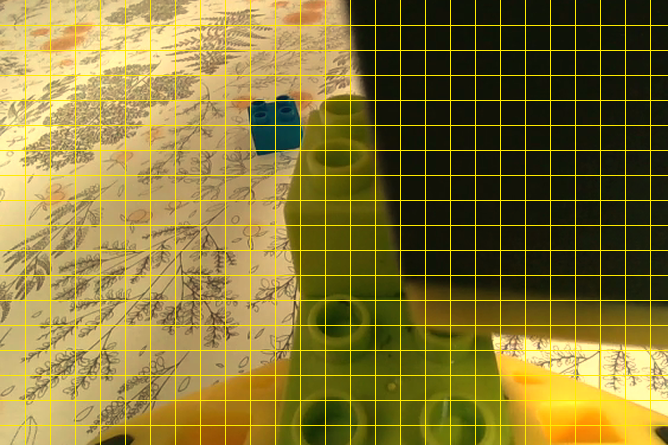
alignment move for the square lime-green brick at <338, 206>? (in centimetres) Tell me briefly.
Translate 0.8 cm left and 4.4 cm up.
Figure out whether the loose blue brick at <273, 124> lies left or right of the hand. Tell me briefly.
It's left for the loose blue brick at <273, 124>.
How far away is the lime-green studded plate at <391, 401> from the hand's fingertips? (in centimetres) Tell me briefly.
3.3 cm in a straight line.
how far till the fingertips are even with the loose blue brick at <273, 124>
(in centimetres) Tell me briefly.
Still 21.2 cm.
